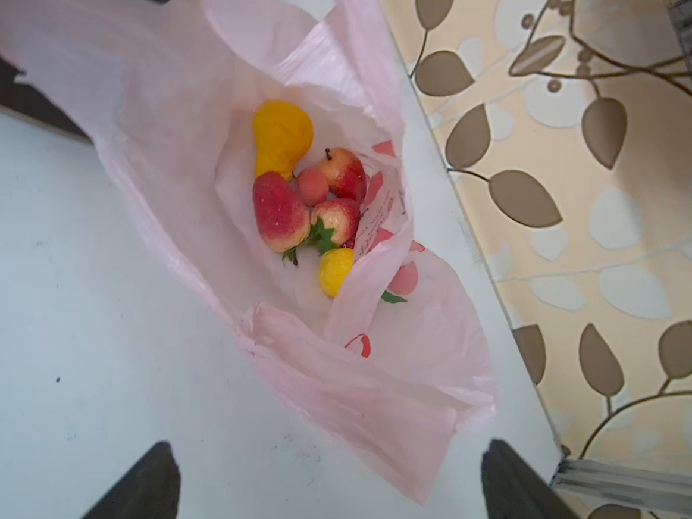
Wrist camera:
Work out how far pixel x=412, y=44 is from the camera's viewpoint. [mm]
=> 652 mm
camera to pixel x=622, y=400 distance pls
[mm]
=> 622 mm
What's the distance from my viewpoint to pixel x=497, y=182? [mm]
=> 637 mm
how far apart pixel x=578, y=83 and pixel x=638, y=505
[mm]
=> 577 mm
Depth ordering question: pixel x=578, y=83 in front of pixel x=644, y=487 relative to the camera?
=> Yes
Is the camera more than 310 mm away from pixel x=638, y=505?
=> Yes
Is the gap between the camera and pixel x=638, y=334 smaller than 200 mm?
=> No
